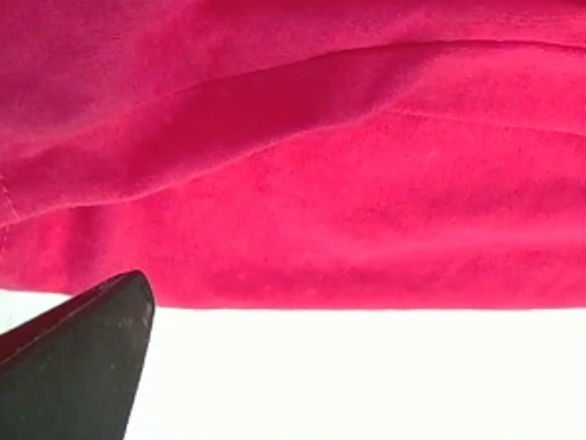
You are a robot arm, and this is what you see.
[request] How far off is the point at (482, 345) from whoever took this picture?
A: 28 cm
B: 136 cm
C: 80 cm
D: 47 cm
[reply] A
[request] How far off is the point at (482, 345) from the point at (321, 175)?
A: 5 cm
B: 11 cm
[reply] B
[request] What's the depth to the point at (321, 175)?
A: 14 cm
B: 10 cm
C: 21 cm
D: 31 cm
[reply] C
